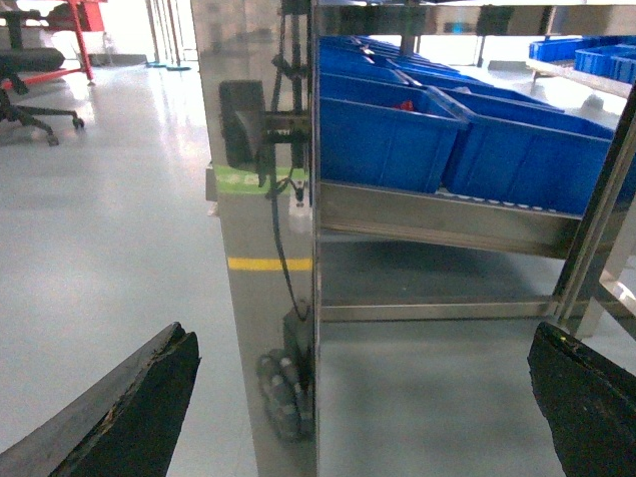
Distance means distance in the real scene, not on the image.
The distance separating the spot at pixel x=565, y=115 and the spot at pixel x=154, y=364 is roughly 129.8 centimeters.
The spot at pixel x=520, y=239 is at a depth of 86.4 centimeters.
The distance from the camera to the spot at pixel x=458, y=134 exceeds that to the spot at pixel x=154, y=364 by 75.9 centimeters.
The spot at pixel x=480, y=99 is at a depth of 109.1 centimeters.
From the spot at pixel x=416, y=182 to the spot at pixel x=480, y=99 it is 42.1 centimeters.
